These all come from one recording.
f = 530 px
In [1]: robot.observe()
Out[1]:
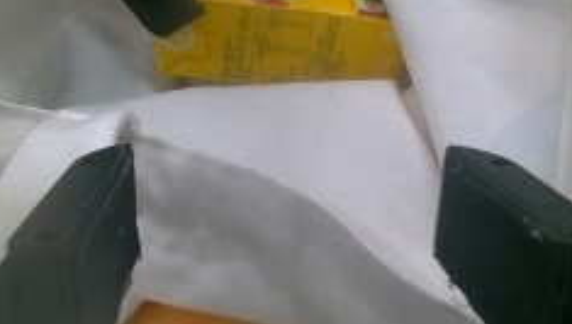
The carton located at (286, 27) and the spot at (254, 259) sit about 0.111 m from each other.
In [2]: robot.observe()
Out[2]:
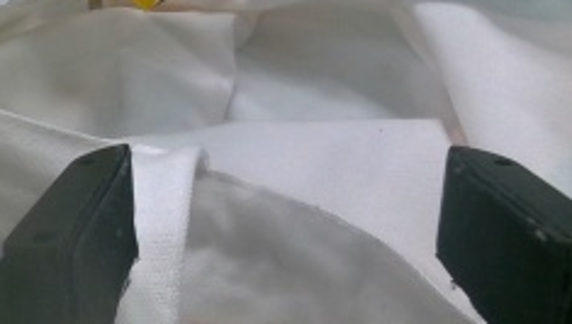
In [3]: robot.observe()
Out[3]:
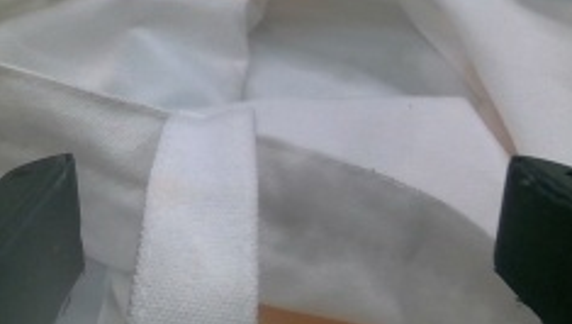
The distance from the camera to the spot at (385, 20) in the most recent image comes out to 0.330 m.
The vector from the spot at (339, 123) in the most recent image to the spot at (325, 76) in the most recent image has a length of 0.095 m.
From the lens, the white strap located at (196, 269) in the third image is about 0.101 m away.
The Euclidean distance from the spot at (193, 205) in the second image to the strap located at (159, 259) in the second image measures 0.062 m.
